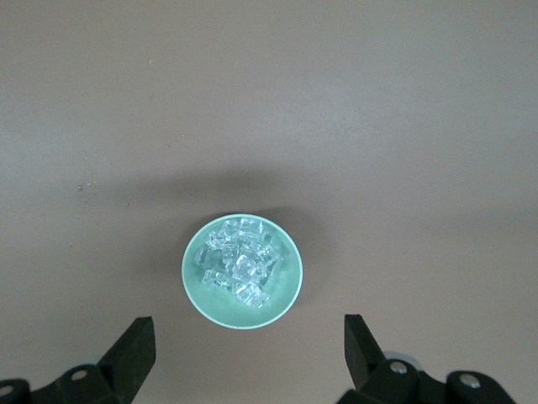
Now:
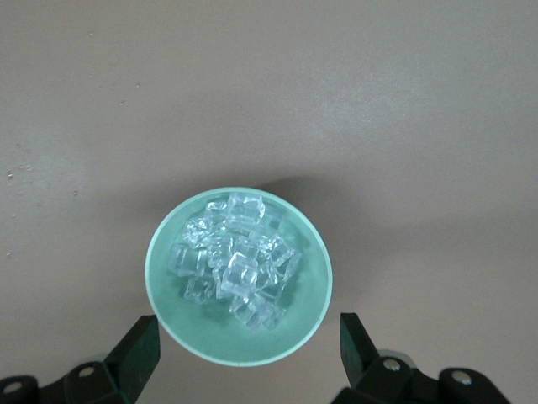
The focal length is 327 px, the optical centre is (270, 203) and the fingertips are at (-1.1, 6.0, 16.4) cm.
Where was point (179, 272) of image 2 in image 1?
[201, 265]
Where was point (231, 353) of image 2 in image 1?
[233, 320]
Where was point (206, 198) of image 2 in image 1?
[224, 219]
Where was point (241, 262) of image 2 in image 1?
[245, 261]
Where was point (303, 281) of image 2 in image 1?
[282, 276]
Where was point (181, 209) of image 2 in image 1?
[208, 226]
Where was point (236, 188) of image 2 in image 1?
[245, 215]
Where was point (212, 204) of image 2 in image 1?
[227, 221]
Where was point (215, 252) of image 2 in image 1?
[227, 253]
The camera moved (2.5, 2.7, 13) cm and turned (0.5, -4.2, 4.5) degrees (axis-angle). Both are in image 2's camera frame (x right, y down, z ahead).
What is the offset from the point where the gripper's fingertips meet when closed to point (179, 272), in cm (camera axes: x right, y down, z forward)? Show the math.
Match in image 1: (201, 265)
Lens distortion: small
Corrected for the turn = (201, 265) rotated by (-0.5, 4.2, -4.5) degrees = (231, 271)
Parallax in x = 231 - 179 = 52 px
Pixels from centre = 231 - 270 = -39 px
Depth = (focal length * move right - pixels from centre * move ahead) / parallax = (327 * 2.5 - (-39) * 13) / 52 = (817.5 - (-507)) / 52 = 1324.5 / 52 = 25.5 cm
Right of the camera = (x - centre x) * depth / focal length = (179 - 270) * 25.5 / 327 = -7.1 cm
Down from the camera = (y - centre y) * depth / focal length = (272 - 203) * 25.5 / 327 = 5.4 cm
From the fingertips = (right, down, depth) - fingertips = (-7.1, 5.4, 25.5) - (-1.1, 6.0, 16.4) = (-6.0, -0.6, 9.1) cm
Would closing now pinch that exact spot? no
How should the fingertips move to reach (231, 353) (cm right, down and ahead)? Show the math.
Match in image 1: (233, 320)
Lens distortion: small
Corrected for the turn = (233, 320) rotated by (-0.5, 4.2, -4.5) degrees = (266, 324)
Parallax in x = 266 - 231 = 35 px
Pixels from centre = 266 - 270 = -4 px
Depth = (focal length * move right - pixels from centre * move ahead) / parallax = (327 * 2.5 - (-4) * 13) / 35 = (817.5 - (-52)) / 35 = 869.5 / 35 = 24.8 cm
Right of the camera ~ -3.0 cm
Down from the camera ~ 11.6 cm
From the fingertips = (right, down, depth) - fingertips = (-3.0, 11.6, 24.8) - (-1.1, 6.0, 16.4) = (-1.9, 5.6, 8.4) cm
Would closing now pinch that exact spot? no
